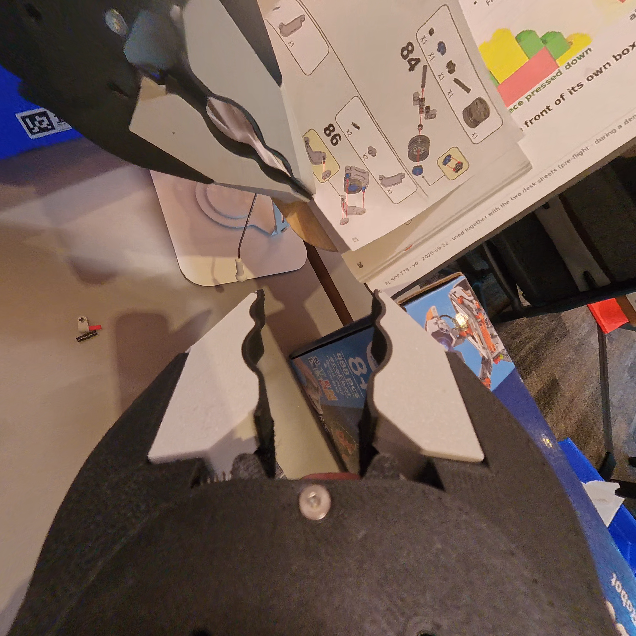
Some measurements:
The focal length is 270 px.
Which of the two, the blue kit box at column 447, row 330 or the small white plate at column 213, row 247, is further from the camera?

small white plate

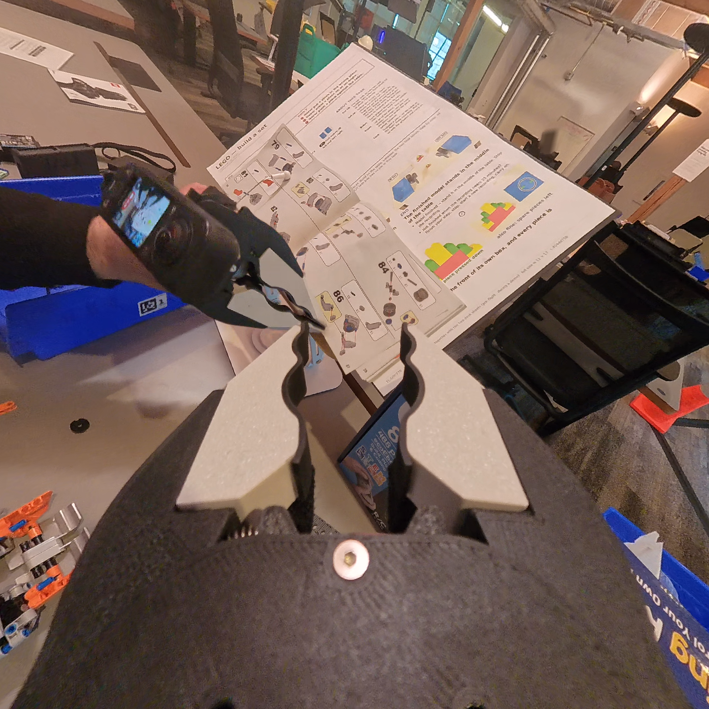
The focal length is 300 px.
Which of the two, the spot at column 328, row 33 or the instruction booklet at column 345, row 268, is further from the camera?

spot at column 328, row 33

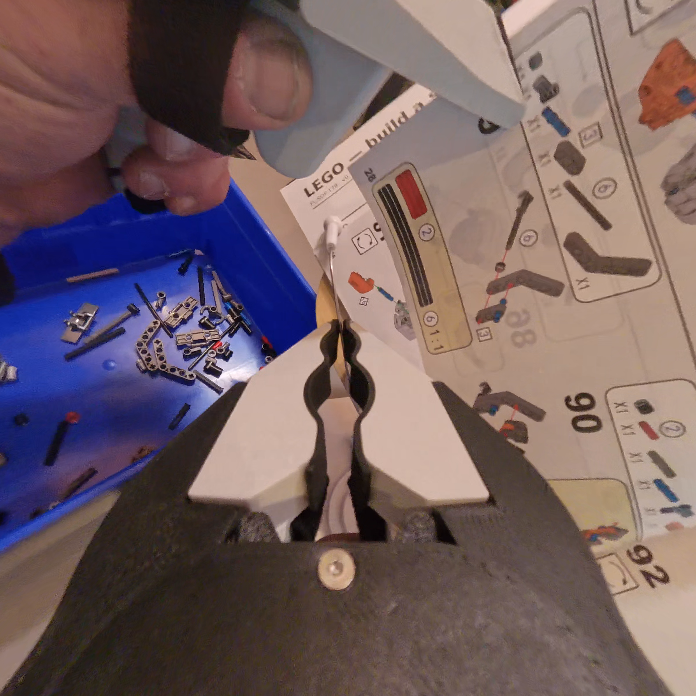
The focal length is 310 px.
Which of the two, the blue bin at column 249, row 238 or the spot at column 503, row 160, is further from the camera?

blue bin at column 249, row 238

